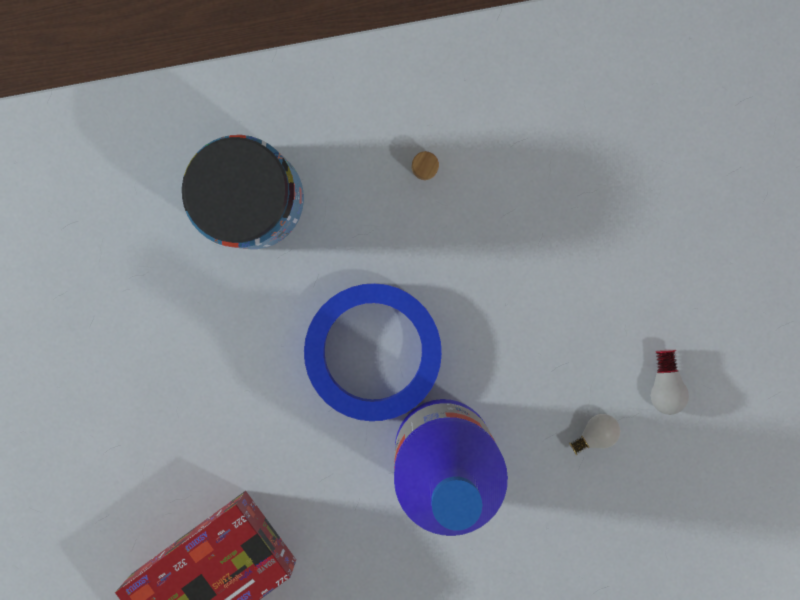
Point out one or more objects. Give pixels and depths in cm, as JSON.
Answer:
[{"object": "cylinder", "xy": [425, 165], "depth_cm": 120.1}, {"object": "bottle", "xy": [448, 468], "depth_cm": 98.6}]

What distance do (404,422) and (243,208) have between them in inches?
8.71

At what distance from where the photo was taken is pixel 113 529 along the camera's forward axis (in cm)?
123.6

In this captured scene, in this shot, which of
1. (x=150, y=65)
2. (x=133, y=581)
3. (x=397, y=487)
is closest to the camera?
(x=397, y=487)

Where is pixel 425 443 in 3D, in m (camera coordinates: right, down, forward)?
(0.017, 0.094, 1.031)

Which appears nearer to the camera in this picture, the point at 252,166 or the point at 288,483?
the point at 252,166

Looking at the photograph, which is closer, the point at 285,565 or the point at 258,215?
the point at 258,215

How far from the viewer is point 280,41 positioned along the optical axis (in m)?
2.149

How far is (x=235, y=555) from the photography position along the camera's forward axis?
45.76 inches

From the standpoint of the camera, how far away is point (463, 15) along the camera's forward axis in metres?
1.227

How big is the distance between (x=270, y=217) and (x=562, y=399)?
29.1cm

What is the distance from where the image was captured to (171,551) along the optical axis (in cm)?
116.3

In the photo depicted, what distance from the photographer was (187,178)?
1096mm

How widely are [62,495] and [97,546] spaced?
0.049m

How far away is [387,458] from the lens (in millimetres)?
1234

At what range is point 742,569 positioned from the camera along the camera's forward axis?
123.6 centimetres

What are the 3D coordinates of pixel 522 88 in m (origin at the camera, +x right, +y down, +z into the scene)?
(0.096, -0.165, 1.228)

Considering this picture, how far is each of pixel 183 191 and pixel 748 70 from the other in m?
0.455
